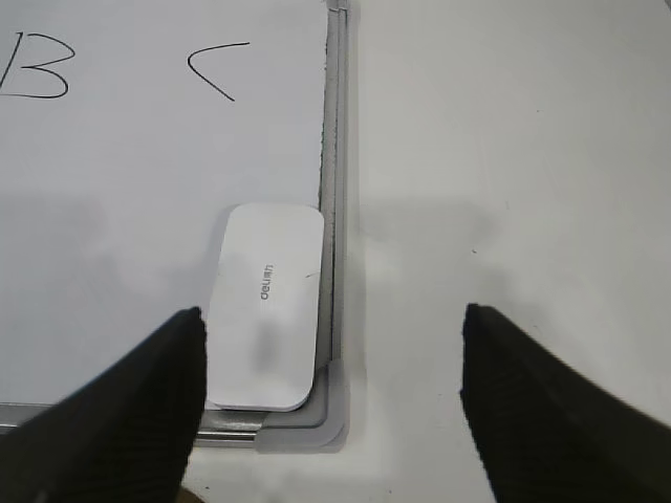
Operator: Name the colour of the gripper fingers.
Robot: Black
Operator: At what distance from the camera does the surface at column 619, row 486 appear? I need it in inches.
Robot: 2.4 inches
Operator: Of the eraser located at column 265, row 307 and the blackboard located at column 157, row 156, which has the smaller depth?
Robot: The eraser
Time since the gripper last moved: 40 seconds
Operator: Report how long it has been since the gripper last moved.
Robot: It has been 40 seconds since the gripper last moved.
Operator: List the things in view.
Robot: Whiteboard with black marks, rounded rectangular deli-branded object, pale tabletop, dark gripper fingers
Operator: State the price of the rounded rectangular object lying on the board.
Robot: Can't tell from the photo
